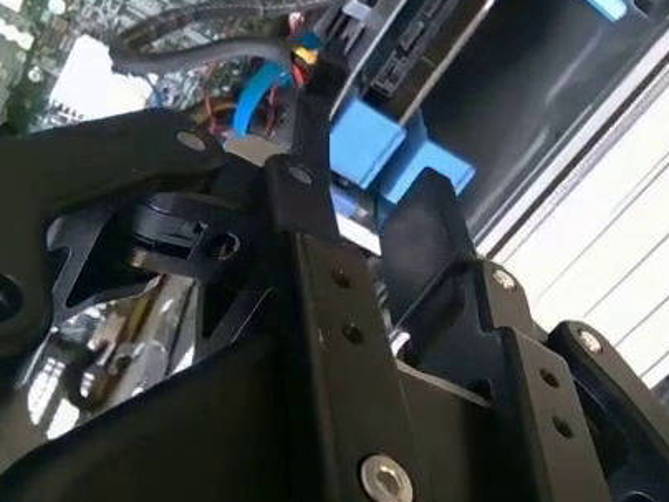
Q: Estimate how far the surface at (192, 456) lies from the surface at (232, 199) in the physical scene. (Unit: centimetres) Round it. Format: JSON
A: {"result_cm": 5}
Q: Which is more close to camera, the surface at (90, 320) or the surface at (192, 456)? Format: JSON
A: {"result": "surface at (192, 456)"}
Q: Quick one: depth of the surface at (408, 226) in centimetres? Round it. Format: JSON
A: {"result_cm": 15}
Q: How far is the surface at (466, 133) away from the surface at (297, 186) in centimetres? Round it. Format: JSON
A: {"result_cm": 19}
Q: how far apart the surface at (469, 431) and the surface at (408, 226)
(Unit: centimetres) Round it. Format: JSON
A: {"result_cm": 6}
